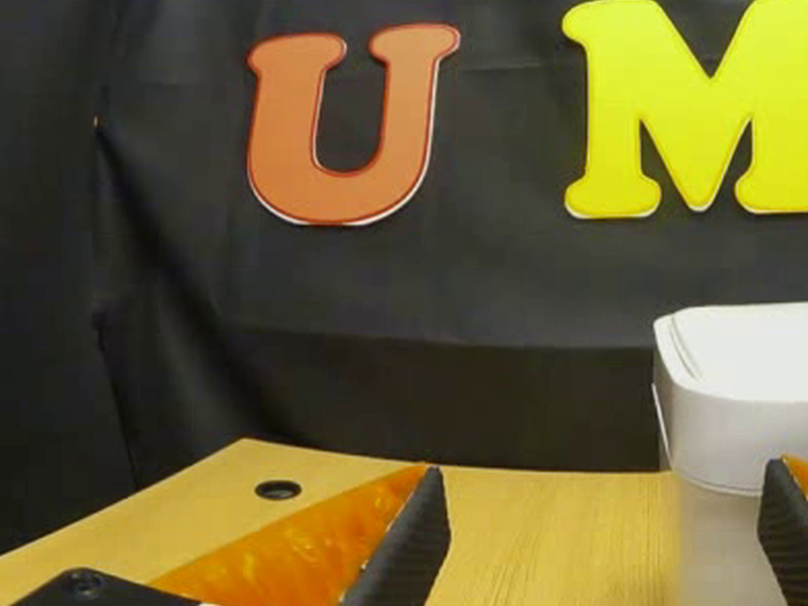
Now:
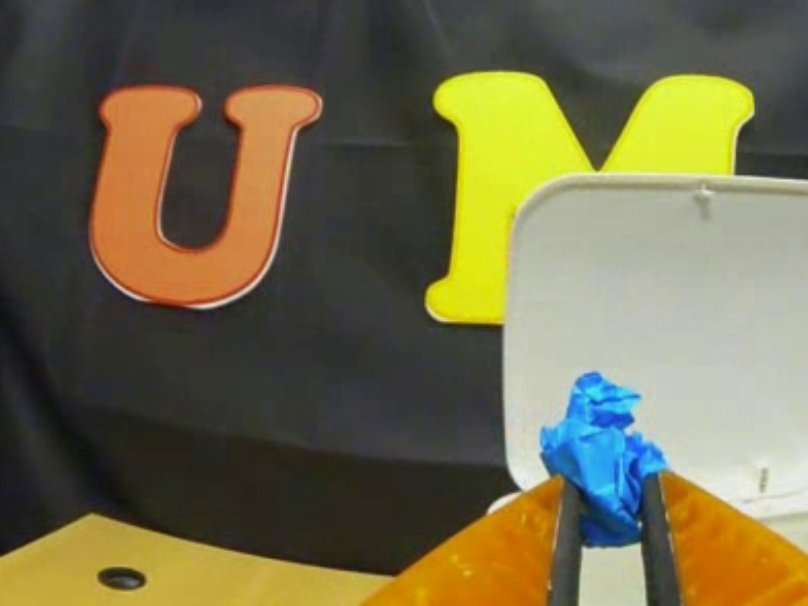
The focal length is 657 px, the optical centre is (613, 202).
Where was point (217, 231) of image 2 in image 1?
[370, 155]
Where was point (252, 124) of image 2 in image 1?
[397, 59]
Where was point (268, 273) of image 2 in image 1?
[421, 187]
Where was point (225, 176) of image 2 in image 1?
[375, 106]
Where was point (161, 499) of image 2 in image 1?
[313, 413]
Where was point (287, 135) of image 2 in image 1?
[430, 65]
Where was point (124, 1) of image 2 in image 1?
out of view
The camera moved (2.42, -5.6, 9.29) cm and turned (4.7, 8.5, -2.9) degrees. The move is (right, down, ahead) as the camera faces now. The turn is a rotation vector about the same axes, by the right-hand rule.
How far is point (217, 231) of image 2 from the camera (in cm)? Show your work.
In image 1: (370, 155)
Lens distortion: too large to triangulate
Estimated depth ≈ 59.2 cm
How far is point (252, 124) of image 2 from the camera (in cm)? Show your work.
In image 1: (397, 59)
Lens distortion: too large to triangulate
Estimated depth ≈ 61.8 cm
